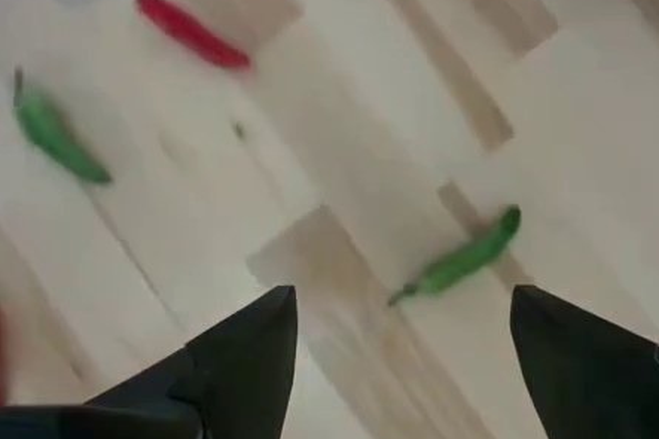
Measure the gap from the fingertips to the small green chili near (458,258). Use m.
0.105 meters.

